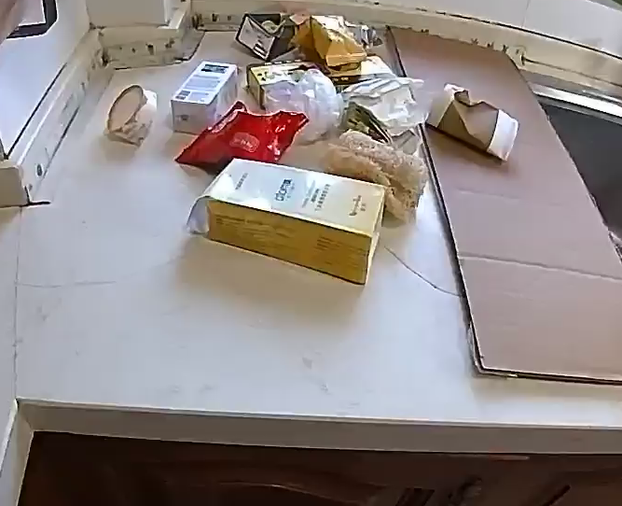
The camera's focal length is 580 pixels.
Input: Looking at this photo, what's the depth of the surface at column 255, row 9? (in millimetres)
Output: 689 millimetres.
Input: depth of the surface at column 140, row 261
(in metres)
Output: 0.396 metres.
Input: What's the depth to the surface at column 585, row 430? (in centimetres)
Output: 34.1 centimetres.
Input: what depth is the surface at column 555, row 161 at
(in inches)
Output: 21.3 inches.
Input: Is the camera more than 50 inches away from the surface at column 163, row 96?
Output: No.
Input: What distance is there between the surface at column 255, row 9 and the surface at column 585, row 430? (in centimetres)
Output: 60.0 centimetres.
